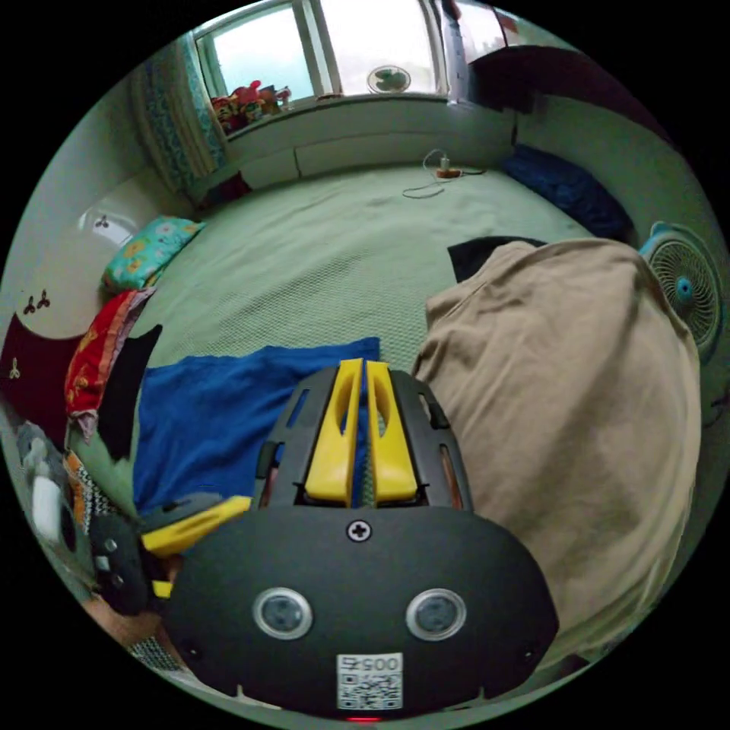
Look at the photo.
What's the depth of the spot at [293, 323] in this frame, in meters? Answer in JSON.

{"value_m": 0.339}

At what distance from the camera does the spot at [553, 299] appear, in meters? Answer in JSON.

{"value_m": 0.093}

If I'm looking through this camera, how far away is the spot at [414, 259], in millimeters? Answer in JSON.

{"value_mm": 371}

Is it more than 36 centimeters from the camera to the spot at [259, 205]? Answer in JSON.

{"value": true}

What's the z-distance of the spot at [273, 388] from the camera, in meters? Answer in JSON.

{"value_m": 0.283}

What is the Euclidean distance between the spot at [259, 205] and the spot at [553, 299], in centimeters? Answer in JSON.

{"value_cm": 118.8}

